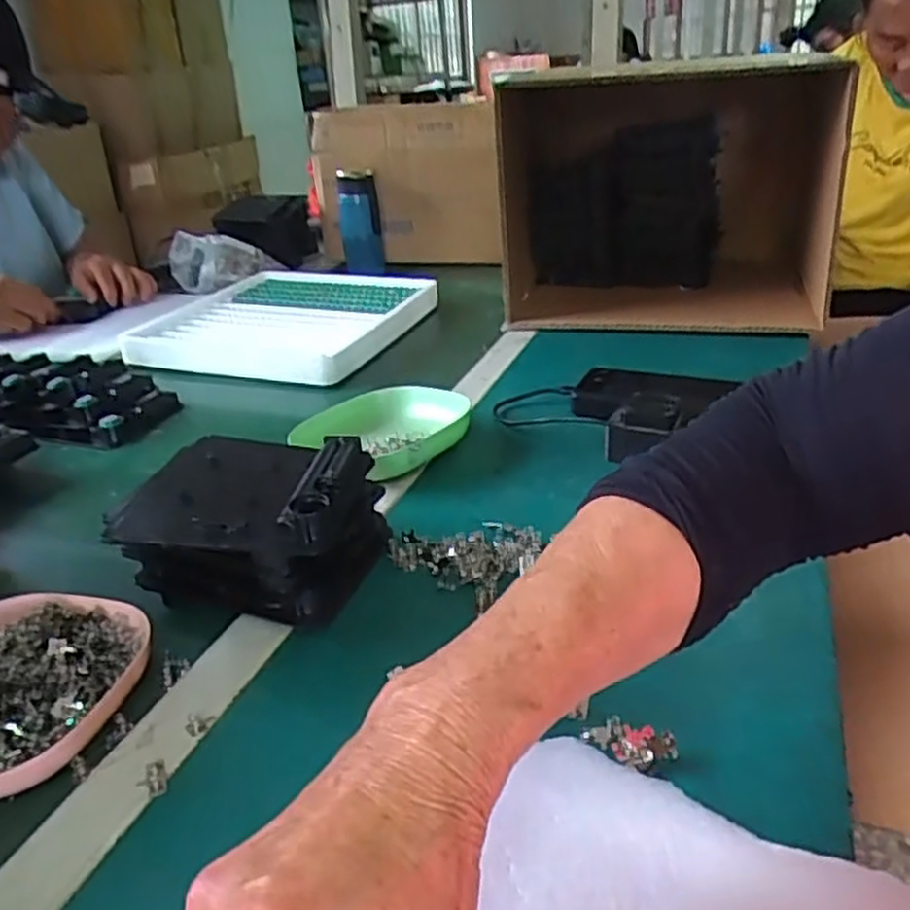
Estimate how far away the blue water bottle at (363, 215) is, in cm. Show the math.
Endpoints: (353, 171), (365, 274)
Actual size ≈ 15.7 cm
Size in the image = sqrt((365 - 353)^2 + (274 - 171)^2) = 104 px
Focal length ≈ 780 px
Distance from the camera = focal length * actual size / size in the image = 780 * 15.7 / 104 = 117.8 cm
